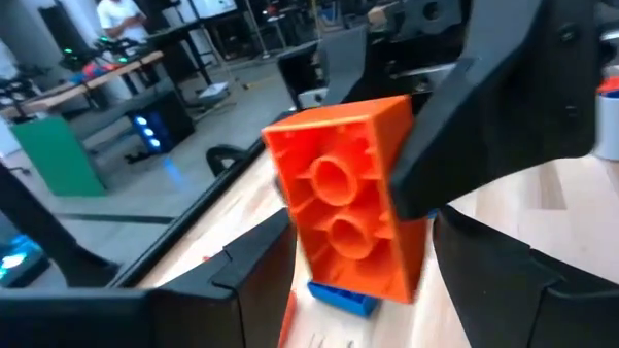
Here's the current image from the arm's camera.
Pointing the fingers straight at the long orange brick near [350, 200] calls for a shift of 0.2 inches to the left and 0.8 inches up.
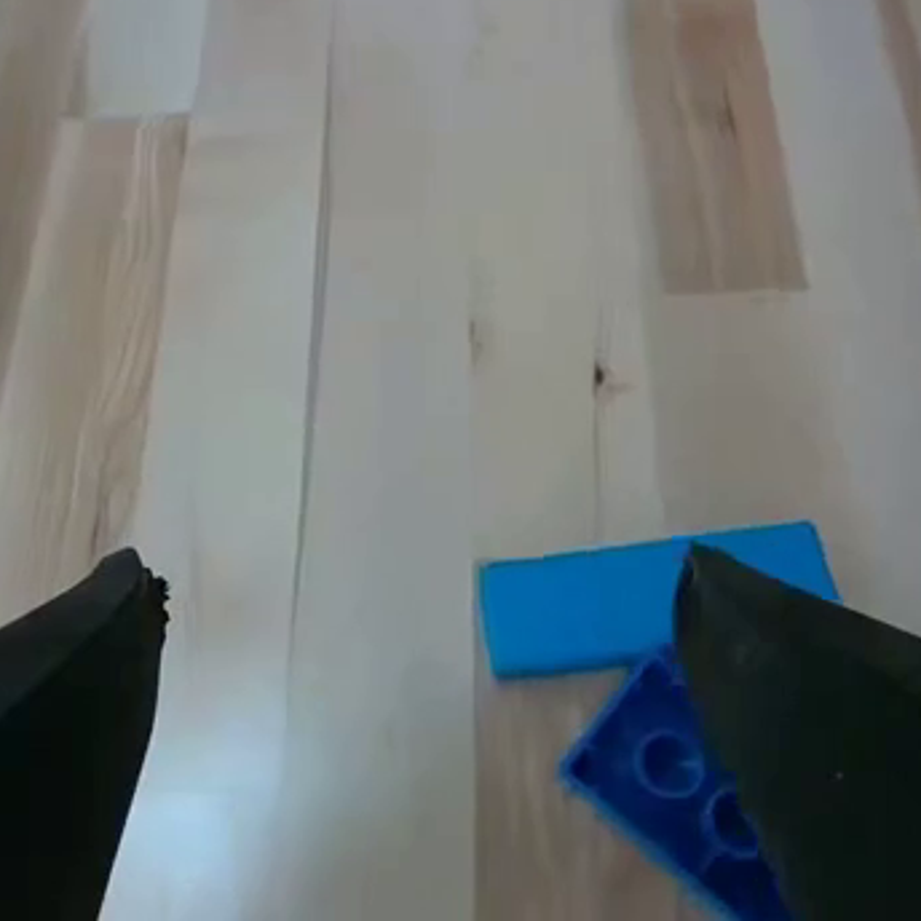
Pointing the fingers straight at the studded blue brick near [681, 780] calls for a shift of 2.3 inches to the right and 2.5 inches down.
